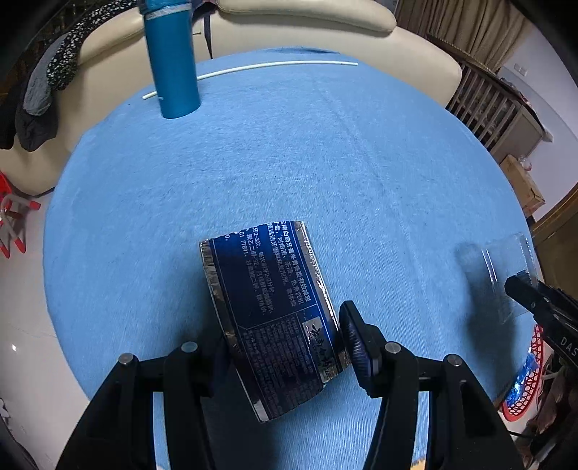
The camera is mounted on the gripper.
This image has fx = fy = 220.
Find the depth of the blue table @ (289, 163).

20.0 cm

